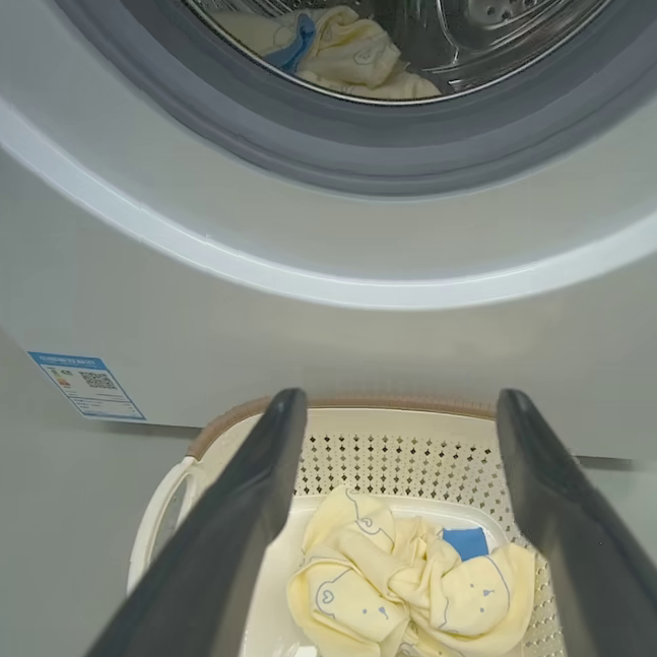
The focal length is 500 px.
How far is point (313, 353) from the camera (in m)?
0.396
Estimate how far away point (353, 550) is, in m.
0.399
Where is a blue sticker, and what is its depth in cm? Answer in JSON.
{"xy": [78, 374], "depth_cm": 45.0}
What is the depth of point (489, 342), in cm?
37.0
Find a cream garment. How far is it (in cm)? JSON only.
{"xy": [389, 597], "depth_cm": 37.5}
